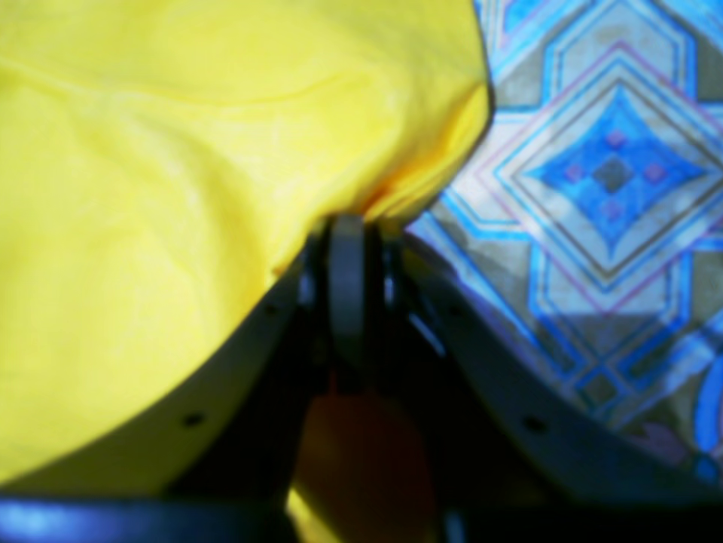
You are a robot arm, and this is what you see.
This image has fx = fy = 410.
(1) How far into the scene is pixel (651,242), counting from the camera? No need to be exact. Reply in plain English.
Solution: Along the camera's viewing axis, pixel (651,242) is 4in out.
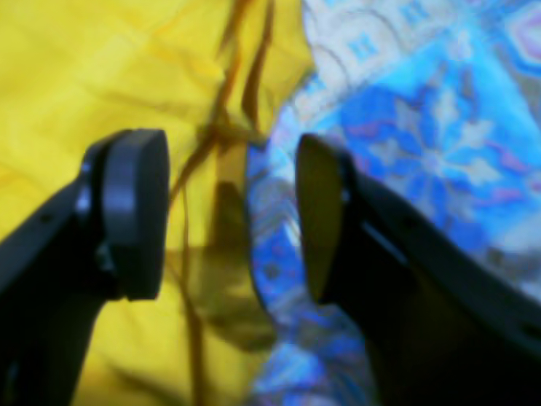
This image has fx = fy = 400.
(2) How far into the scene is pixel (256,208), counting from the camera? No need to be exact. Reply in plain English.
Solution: Along the camera's viewing axis, pixel (256,208) is 7in out.
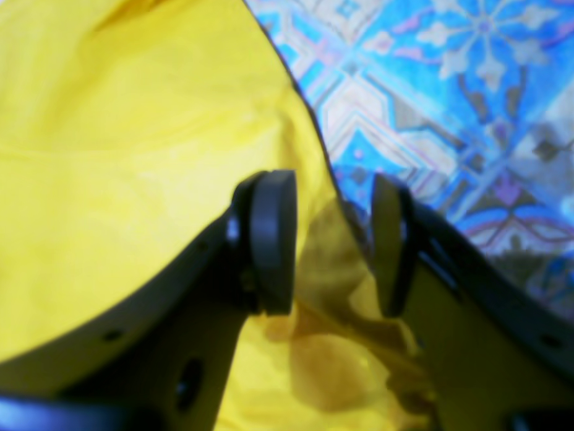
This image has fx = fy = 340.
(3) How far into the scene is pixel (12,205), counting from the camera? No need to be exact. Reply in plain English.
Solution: Along the camera's viewing axis, pixel (12,205) is 8in out.
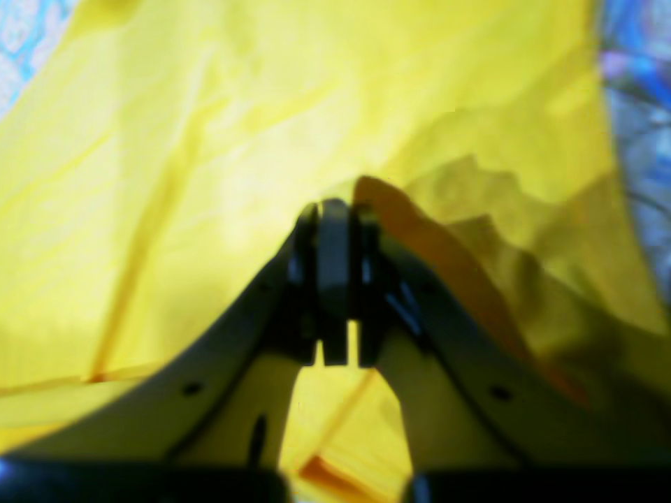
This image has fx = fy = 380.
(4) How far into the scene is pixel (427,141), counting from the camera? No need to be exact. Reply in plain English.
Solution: Along the camera's viewing axis, pixel (427,141) is 7in out.
